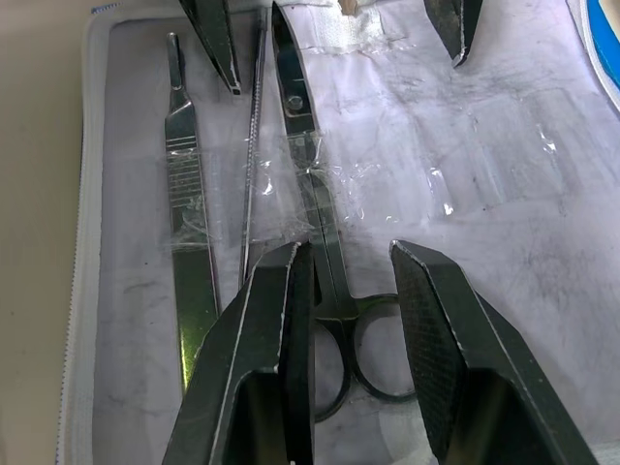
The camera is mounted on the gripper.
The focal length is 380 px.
From where the picture was taken, the scalpel handle at pixel [187, 204] is about 4 inches away.
The point at [277, 72] lies at a distance from the thin probe at pixel [252, 145] of about 1 inch.
The distance between the lens and the point at [217, 218] is 4 inches.
Along the camera's viewing axis, the thin probe at pixel [252, 145] is 4 inches out.
The scene depth at the point at [64, 303] is 4 inches.
The 3D distance between the scissors at pixel [320, 228] and the point at [64, 303] comes to 3 inches.
The depth of the scissors at pixel [320, 228] is 4 inches.
Of the point at [277, 72] and the point at [190, 264], the one nearer the lens is the point at [190, 264].
